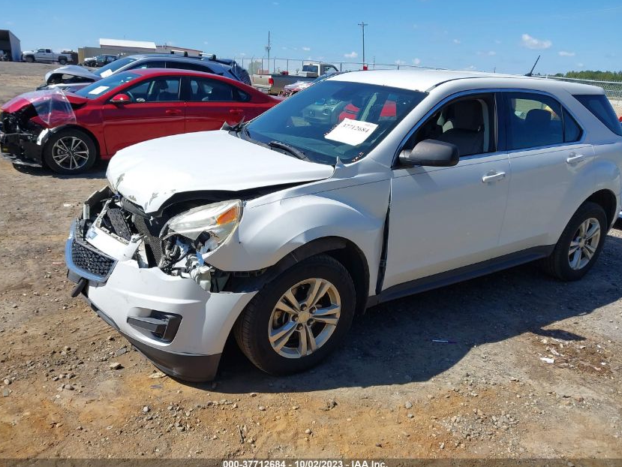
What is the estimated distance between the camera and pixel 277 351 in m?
3.35

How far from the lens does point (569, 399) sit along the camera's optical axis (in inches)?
140

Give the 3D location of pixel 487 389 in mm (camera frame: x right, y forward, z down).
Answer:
(1150, 3582, 1016)

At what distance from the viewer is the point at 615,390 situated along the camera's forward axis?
3.72 metres

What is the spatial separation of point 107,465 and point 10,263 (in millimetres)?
2906

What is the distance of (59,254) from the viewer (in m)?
5.14

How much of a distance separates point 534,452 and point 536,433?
18 cm

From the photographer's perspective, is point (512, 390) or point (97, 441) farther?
point (512, 390)

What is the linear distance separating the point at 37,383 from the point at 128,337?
644mm

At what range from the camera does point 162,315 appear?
3.02 meters

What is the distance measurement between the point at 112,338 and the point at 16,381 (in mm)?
665

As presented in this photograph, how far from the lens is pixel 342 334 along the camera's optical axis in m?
3.64

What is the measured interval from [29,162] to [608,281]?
7.75 m

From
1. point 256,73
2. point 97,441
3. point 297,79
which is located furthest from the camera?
point 256,73

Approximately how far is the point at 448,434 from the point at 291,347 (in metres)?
1.06

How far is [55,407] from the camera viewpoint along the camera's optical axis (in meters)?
3.08

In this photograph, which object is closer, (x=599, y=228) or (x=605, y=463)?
(x=605, y=463)

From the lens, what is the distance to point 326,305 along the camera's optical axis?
11.6 feet

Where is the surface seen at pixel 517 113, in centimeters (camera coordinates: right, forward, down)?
(169, 449, -98)

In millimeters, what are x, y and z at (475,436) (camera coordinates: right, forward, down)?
(934, 3120, 1153)

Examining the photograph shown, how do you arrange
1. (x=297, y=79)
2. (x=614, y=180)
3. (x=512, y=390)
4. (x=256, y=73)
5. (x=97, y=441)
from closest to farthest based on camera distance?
(x=97, y=441)
(x=512, y=390)
(x=614, y=180)
(x=297, y=79)
(x=256, y=73)

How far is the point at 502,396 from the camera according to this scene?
11.6 feet

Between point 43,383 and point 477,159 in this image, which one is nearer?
point 43,383
